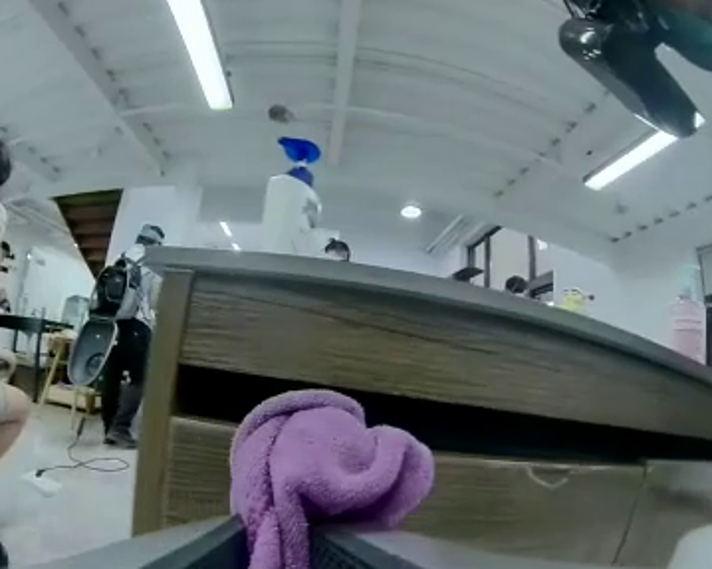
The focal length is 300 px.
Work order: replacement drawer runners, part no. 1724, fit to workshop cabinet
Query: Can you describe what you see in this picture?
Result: A purple cloth is held in front of a wooden cabinet with an open gap below its top panel, while bottles stand on top and a person with a backpack stands in the room behind.
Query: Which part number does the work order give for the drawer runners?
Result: Part no. 1724
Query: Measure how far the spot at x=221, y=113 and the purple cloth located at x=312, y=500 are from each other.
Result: About 3.130 m
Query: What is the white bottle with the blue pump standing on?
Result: The top of the wooden cabinet
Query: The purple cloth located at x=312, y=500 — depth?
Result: About 0.077 m
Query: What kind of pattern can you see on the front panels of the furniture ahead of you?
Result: Woodgrain
